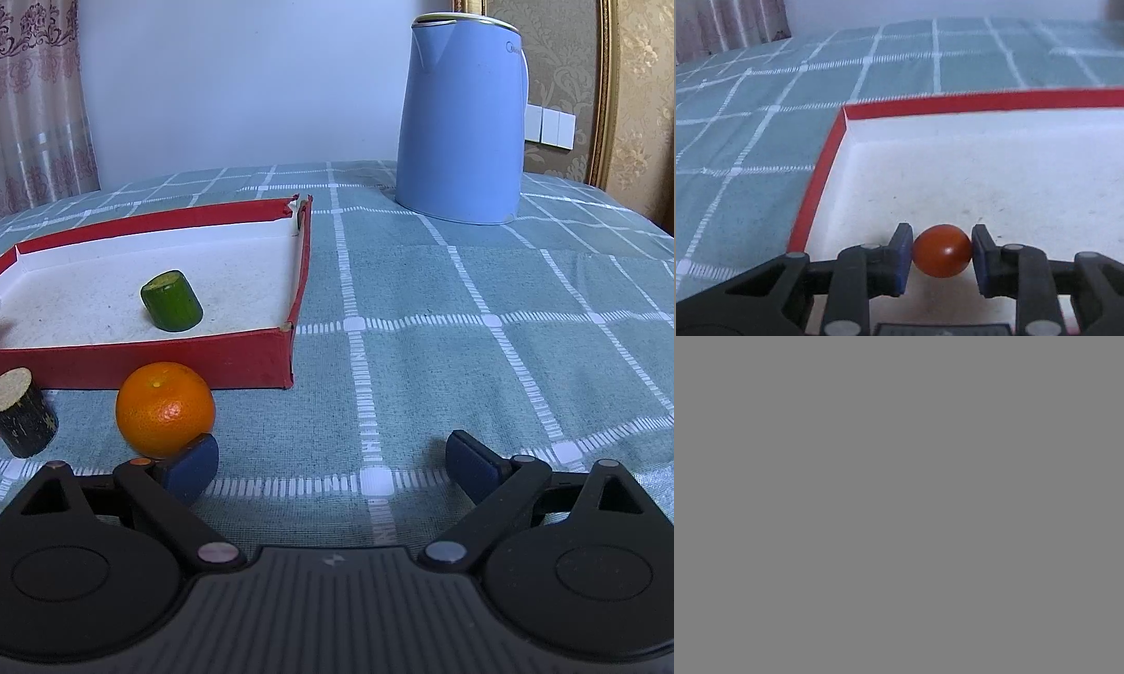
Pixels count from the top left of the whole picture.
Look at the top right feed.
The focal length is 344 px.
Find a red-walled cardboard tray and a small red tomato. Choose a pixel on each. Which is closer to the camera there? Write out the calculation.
Red-walled cardboard tray: at (999, 97), depth ≈ 26.6 cm
Small red tomato: at (942, 251), depth ≈ 13.5 cm
Comparison: 13.5 < 26.6
Answer: small red tomato
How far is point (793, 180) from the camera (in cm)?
24.5
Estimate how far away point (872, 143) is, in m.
0.273
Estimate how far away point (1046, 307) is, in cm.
6.8
